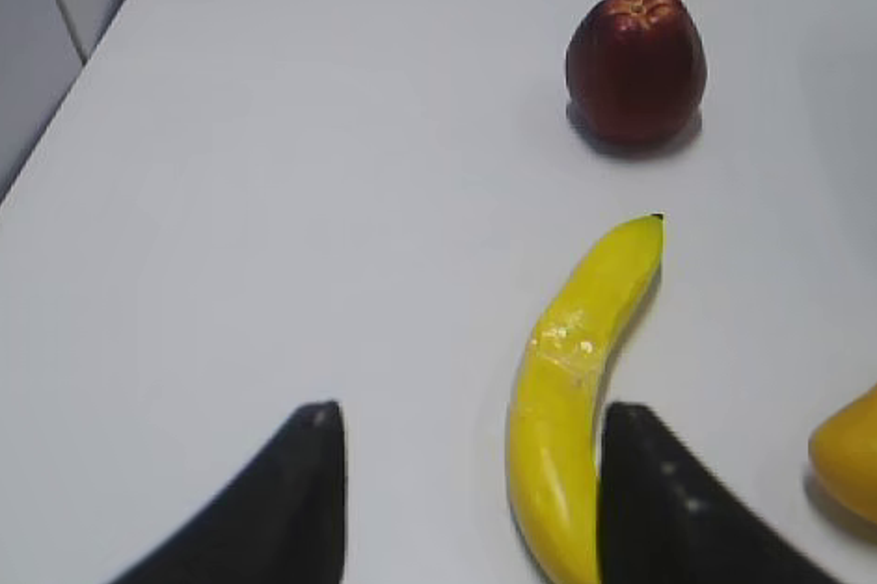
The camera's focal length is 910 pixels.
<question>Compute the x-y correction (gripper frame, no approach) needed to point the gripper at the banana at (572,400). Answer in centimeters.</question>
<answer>4.6 right, 12.7 down</answer>
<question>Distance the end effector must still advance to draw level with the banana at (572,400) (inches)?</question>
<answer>8.9</answer>
